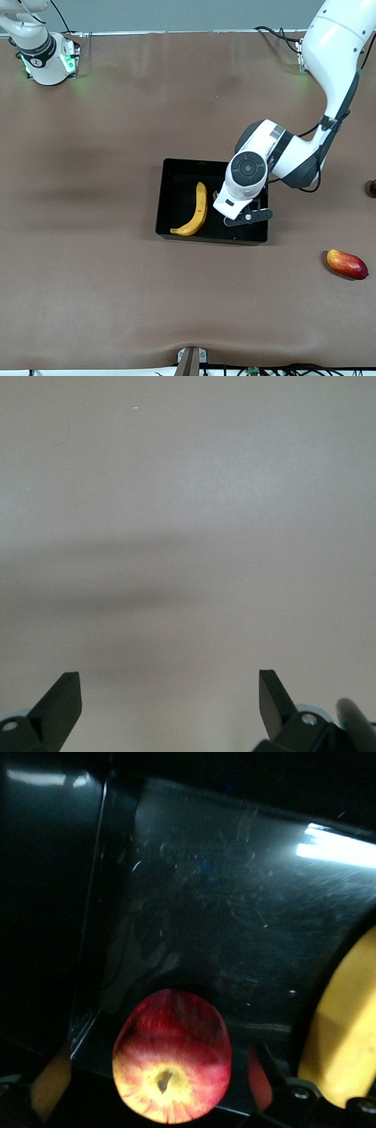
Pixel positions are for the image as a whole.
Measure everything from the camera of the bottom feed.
Input: Say which is nearer to the lens: the spot at (x=268, y=836) or the apple at (x=170, y=1066). Format: JSON
Output: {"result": "apple at (x=170, y=1066)"}
Input: Which of these two is further from the camera: the spot at (x=33, y=958), the spot at (x=70, y=953)? Format: JSON
Output: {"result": "spot at (x=70, y=953)"}
Input: the spot at (x=253, y=1092) vs the spot at (x=186, y=957), which is further away
Format: JSON
Output: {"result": "spot at (x=186, y=957)"}
Input: how far is it the spot at (x=186, y=957) to the apple at (x=170, y=1066)
Measure in m. Round it. Format: JSON
Output: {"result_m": 0.08}
Input: I'd like to know which is nearer the camera: the spot at (x=295, y=795) or the spot at (x=330, y=1051). Format: JSON
Output: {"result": "spot at (x=295, y=795)"}
